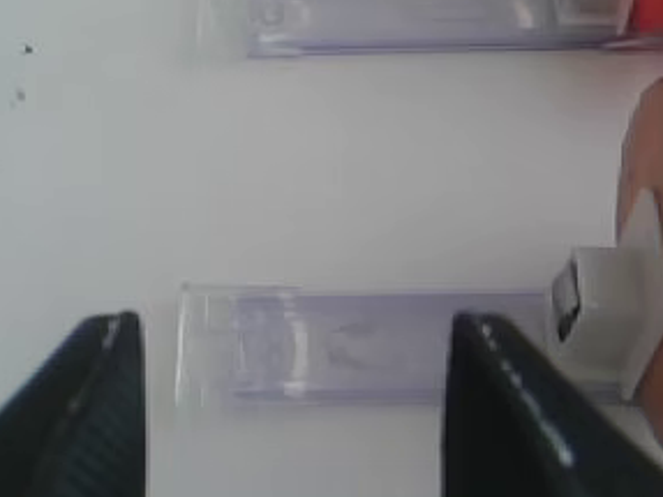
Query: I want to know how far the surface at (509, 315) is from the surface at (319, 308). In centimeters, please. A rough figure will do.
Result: Around 6 cm
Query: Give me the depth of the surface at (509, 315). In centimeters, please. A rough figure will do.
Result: Around 34 cm
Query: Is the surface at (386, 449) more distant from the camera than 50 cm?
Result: No
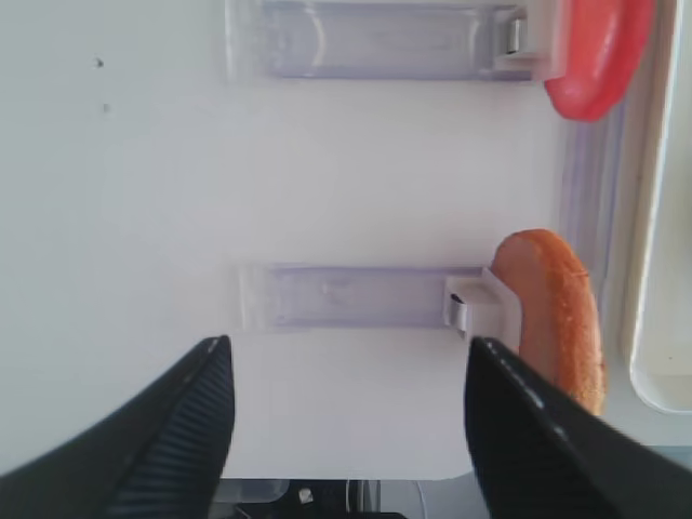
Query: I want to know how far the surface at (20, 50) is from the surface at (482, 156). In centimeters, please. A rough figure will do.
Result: Around 23 cm
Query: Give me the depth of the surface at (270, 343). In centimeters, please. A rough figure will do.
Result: Around 29 cm
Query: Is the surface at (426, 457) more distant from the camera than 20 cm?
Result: Yes
